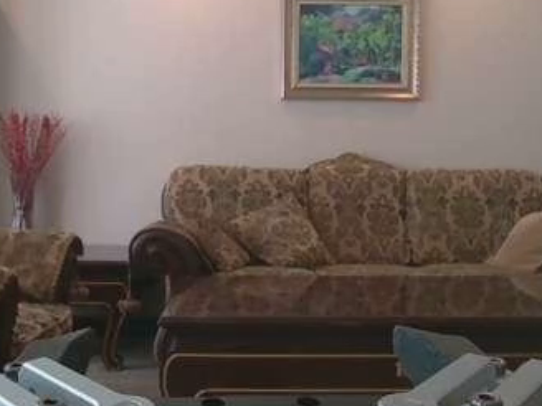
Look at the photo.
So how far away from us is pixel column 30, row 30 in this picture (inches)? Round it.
146 in
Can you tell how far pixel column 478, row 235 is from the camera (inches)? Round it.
141 in
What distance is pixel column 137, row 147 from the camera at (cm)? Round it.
378 cm
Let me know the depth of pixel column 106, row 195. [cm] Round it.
377 cm
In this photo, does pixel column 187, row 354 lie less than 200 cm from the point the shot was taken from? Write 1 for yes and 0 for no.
1
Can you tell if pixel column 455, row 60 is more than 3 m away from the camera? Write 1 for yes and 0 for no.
1
